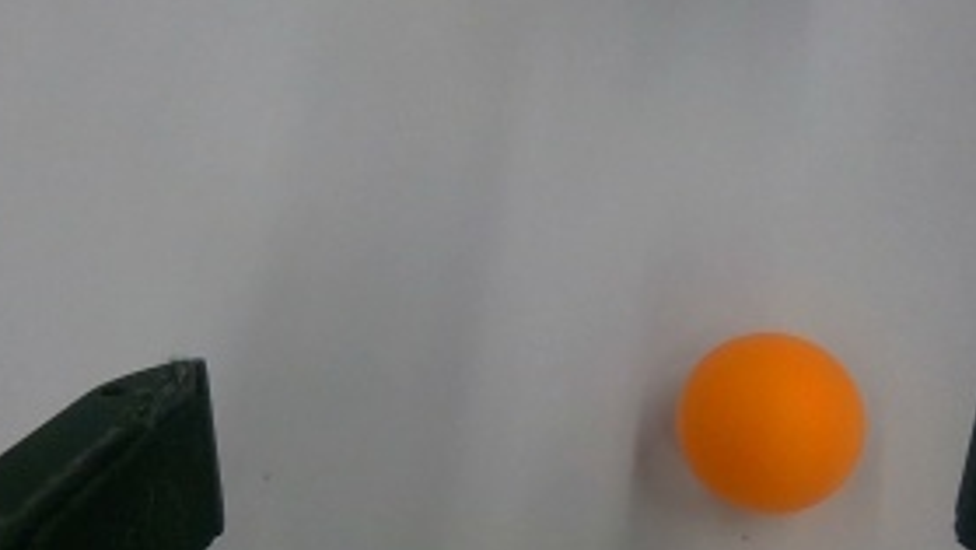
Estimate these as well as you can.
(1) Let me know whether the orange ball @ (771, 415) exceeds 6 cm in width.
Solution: no
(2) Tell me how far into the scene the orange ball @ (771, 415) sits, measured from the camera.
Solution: approx. 16 cm
